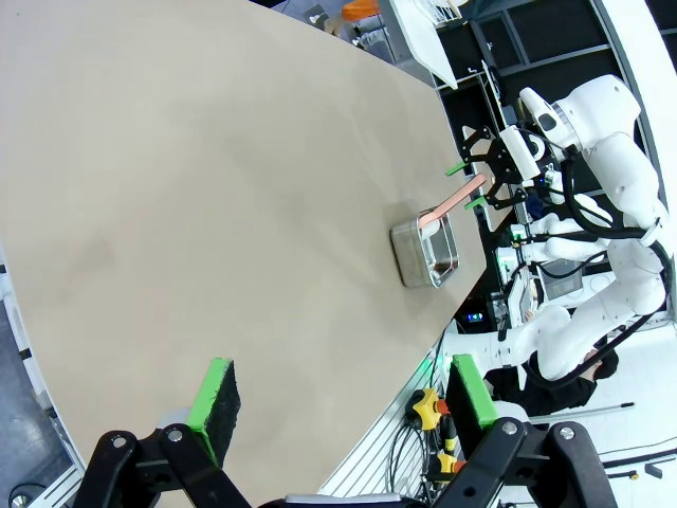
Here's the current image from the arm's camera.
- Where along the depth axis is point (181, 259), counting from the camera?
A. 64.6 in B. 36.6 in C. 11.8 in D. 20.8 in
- C. 11.8 in
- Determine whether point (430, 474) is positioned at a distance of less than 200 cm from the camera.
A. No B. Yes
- B. Yes
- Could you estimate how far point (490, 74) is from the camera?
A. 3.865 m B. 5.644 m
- A. 3.865 m
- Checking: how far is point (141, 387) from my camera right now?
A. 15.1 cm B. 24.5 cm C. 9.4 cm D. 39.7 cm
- B. 24.5 cm
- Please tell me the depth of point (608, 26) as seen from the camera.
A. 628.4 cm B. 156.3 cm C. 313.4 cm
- C. 313.4 cm
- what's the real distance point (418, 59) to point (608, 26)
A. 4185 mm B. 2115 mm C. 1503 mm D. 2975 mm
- A. 4185 mm
